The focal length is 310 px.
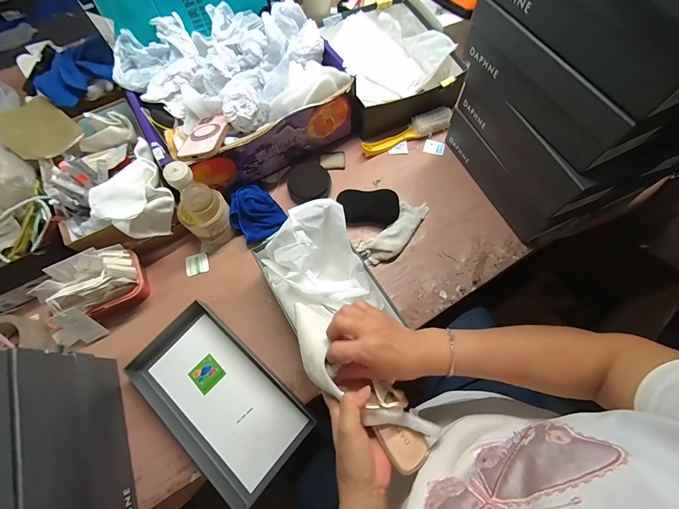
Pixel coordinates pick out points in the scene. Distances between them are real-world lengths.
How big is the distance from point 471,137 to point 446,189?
0.111 metres

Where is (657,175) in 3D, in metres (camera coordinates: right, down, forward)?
(0.636, -0.158, 0.614)

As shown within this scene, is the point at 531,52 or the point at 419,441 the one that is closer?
the point at 419,441

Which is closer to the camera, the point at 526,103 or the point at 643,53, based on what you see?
the point at 643,53

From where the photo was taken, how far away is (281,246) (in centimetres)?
53.2

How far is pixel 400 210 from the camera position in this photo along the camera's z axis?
640 millimetres

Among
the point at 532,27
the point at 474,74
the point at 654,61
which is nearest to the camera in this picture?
the point at 654,61

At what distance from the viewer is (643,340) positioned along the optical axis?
1.046 ft

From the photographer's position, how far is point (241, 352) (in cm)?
55.3

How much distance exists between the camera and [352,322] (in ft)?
1.182

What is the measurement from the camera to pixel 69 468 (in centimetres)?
39.3

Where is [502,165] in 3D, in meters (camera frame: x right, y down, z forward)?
(0.302, -0.165, 0.568)

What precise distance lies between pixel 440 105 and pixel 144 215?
0.658 m

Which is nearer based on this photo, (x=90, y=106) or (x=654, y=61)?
(x=654, y=61)

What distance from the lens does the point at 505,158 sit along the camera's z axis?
1.823 ft

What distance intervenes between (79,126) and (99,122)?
4.1cm

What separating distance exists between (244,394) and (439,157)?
62.7 cm

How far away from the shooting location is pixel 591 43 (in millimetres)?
355

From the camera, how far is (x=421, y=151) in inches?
27.76

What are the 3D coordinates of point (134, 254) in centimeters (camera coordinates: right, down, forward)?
(-38.2, 0.0, 57.3)

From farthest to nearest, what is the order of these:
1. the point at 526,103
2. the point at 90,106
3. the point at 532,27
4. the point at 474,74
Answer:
the point at 90,106 → the point at 474,74 → the point at 526,103 → the point at 532,27

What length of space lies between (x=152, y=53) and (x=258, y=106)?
0.812 ft

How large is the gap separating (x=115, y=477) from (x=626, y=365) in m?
0.677
